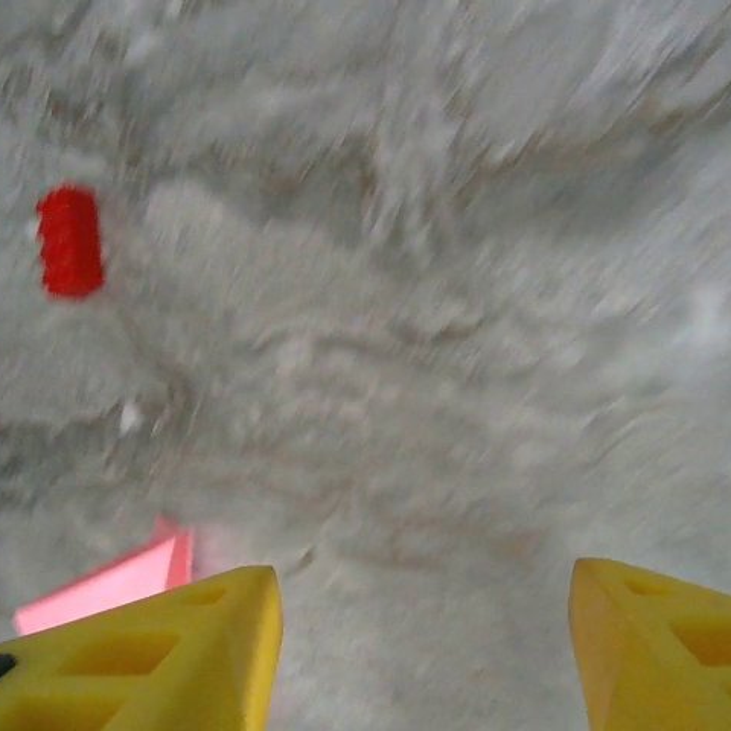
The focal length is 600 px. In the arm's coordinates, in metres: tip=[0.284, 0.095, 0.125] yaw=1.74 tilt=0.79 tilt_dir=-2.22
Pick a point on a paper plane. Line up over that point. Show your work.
Paper plane: at (154, 570)
Going straight down, the gripper lands at: (630, 507)
Gap right in the picture ≈ -0.222 m
Gap up in the picture ≈ -0.040 m
Picture right, in the arm's axes = (cos(yaw), sin(yaw)) = (cos(1.74), sin(1.74)) = (-0.168, 0.986)
Picture up, in the arm's axes = (-sin(yaw), cos(yaw)) = (-0.986, -0.168)
Move = gap right · picture right + gap up · picture up = -0.222 · (-0.168, 0.986) + (-0.040) · (-0.986, -0.168) = (0.077, -0.212) m
Goal = tip + move = (0.284, 0.095) + (0.077, -0.212) = (0.361, -0.117) m
Length of the move = √(0.077² + (-0.212)²) = 0.226 m
Lined up to begin with (within 0.02 m)? 0.226 ≥ 0.02, so no
